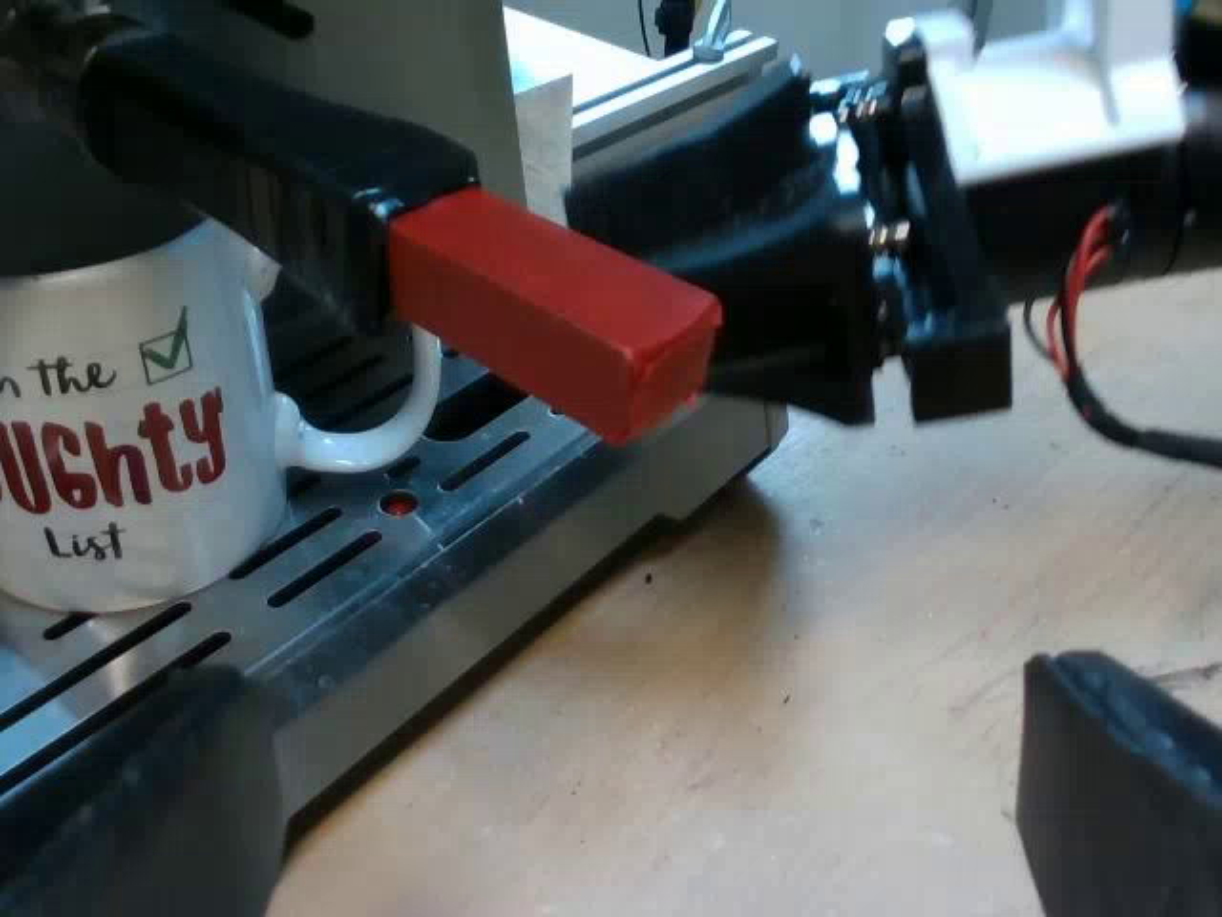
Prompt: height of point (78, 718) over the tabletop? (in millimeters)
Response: 57

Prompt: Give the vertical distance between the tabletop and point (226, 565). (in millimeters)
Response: 60

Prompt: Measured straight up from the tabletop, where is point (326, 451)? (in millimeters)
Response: 73

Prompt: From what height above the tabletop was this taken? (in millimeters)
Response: 274

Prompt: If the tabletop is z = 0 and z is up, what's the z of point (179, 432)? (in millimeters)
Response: 107

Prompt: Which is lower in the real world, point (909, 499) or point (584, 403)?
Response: point (909, 499)

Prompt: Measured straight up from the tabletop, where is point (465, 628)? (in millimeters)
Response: 36

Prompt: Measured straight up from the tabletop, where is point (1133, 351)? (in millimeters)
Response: 0

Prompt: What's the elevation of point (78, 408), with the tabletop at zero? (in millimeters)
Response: 120

